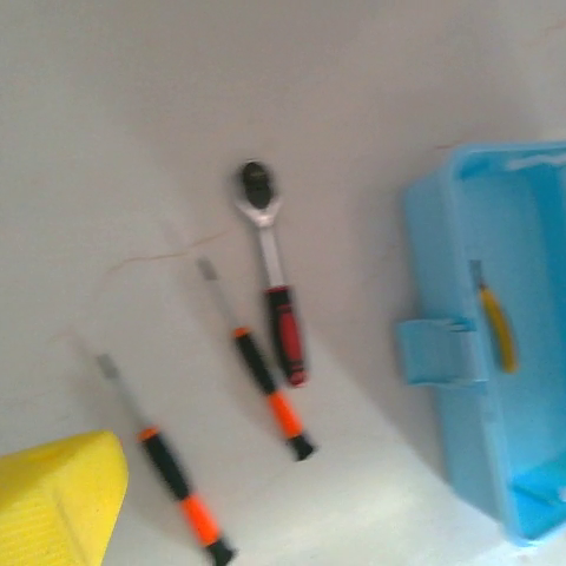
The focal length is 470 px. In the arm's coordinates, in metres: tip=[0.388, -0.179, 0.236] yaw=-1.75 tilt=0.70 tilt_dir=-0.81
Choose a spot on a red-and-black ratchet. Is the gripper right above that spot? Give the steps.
Red-and-black ratchet: at (258, 201)
Where the gripper would land: (202, 373)
Offset right in the picture ≈ 0.031 m
Offset up in the picture ≈ 0.107 m
Picture right, in the arm's axes = (cos(yaw), sin(yaw)) = (cos(-1.75), sin(-1.75)) = (-0.178, -0.984)
Picture up, in the arm's axes = (-sin(yaw), cos(yaw)) = (0.984, -0.178)
Move = offset right · picture right + offset up · picture up = 0.031 · (-0.178, -0.984) + 0.107 · (0.984, -0.178) = (0.100, -0.050) m
Target = tip + move = (0.388, -0.179) + (0.100, -0.050) = (0.488, -0.229) m
Length of the move = √(0.100² + (-0.050)²) = 0.112 m
Lined up (within 0.02 m)? 0.112 ≥ 0.02, so no
